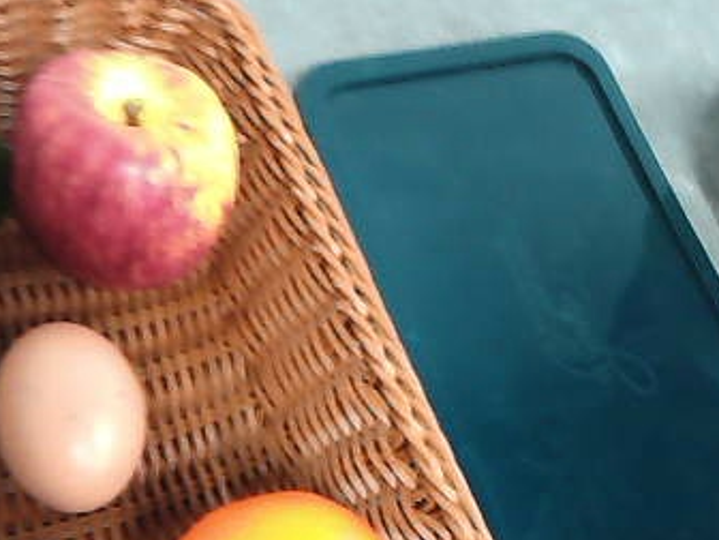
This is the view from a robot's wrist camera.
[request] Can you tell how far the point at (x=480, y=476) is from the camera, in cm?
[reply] 36.6 cm.
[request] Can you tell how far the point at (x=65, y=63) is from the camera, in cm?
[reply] 31.3 cm.
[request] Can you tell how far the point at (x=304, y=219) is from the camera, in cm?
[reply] 32.9 cm.
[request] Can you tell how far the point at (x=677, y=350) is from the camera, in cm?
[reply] 42.0 cm.
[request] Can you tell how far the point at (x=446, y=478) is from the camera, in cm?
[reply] 29.4 cm.
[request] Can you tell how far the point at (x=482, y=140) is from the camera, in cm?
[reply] 44.4 cm.
